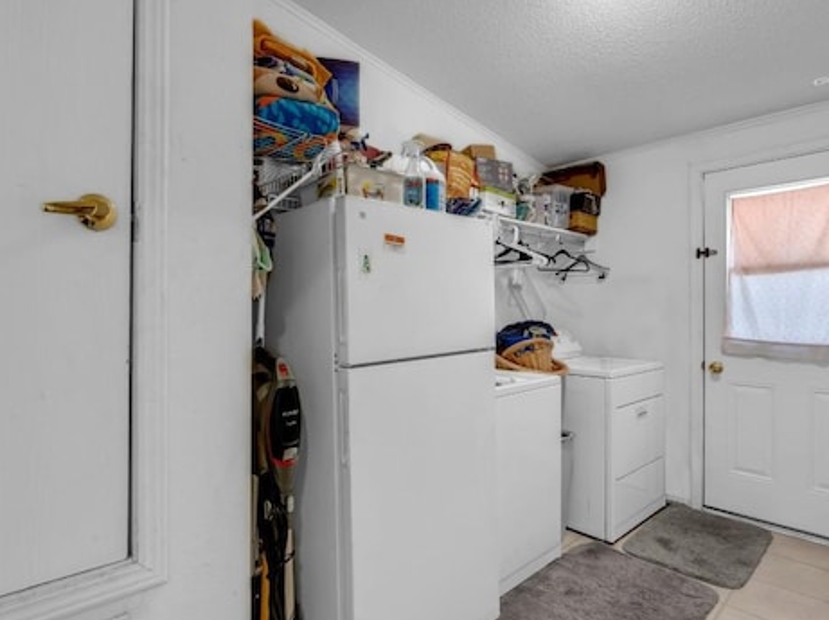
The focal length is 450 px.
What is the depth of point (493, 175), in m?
2.48
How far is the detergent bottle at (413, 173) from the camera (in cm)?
160.6
